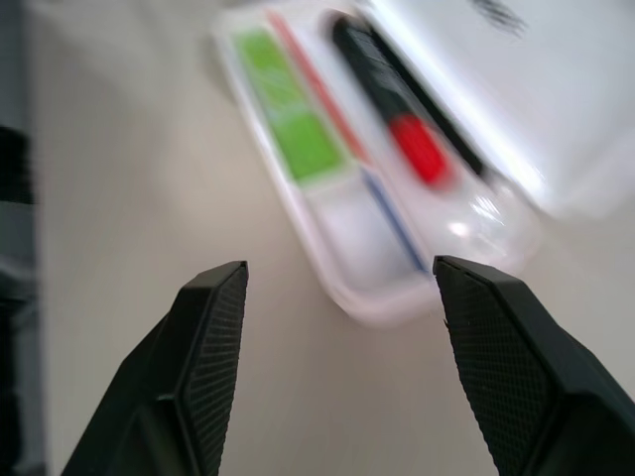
Relative to the camera, the point at (196, 455) sits at a depth of 6.2 cm.
The estimated depth of the point at (379, 233) from the camera is 17.8 cm.
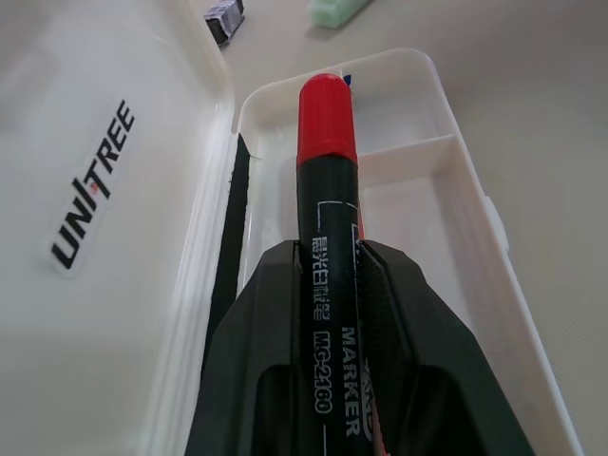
Relative to the camera, the point at (383, 152) sits at a depth of 12.9 cm.
The estimated depth of the point at (547, 383) from the camera is 7.9 cm.
